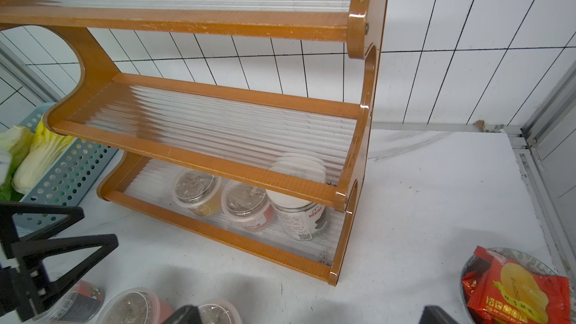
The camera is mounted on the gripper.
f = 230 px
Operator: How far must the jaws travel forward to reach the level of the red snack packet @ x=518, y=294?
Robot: For the fingertips to be even with the red snack packet @ x=518, y=294, the arm must advance 12 cm.
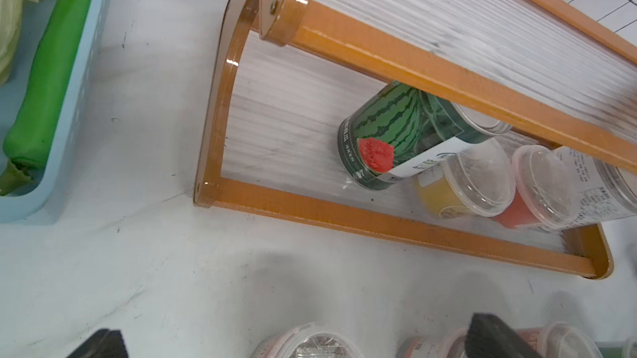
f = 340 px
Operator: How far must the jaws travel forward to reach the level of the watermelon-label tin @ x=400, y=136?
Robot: For the fingertips to be even with the watermelon-label tin @ x=400, y=136, the arm must advance 17 cm.
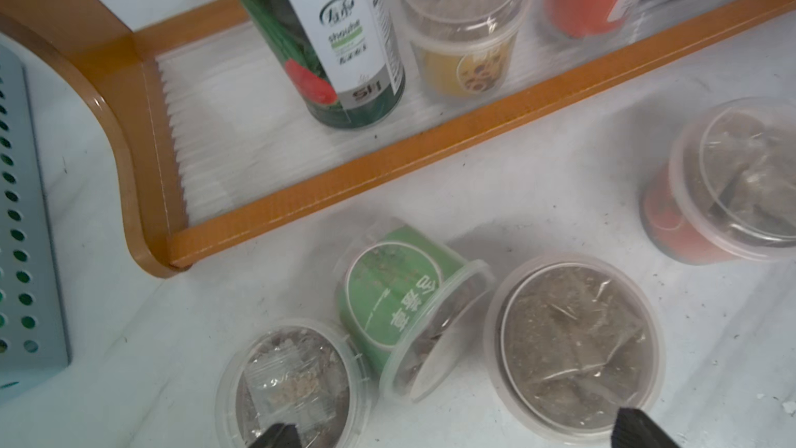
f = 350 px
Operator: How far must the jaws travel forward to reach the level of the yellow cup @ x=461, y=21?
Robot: For the fingertips to be even with the yellow cup @ x=461, y=21, the arm must advance 14 cm.
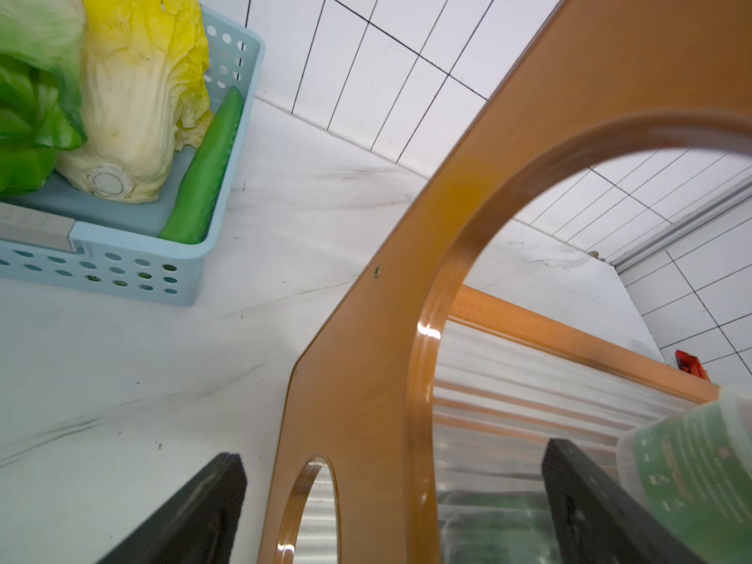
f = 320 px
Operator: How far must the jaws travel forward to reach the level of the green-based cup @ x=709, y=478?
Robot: For the fingertips to be even with the green-based cup @ x=709, y=478, the arm must advance 2 cm.
